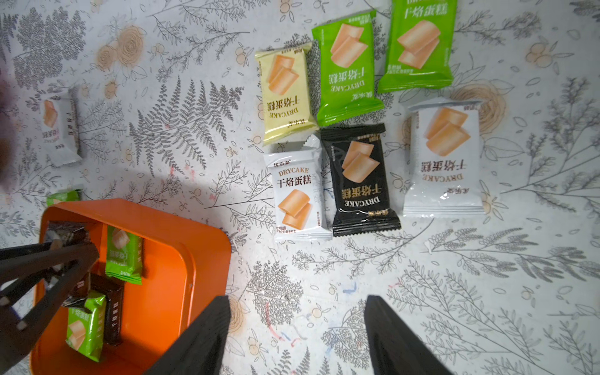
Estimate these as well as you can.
Q: Sideways move to line up with the dark packet, please. Give it in centimeters. Round it. Return JSON. Positive means right.
A: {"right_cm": -22}
Q: up/down in my cam frame to face the dark packet
Return JSON.
A: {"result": "down"}
Q: In the approach direction, what's the distance between the fingertips and the dark packet in centimeters? Round it. Return JSON.
A: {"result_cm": 10}
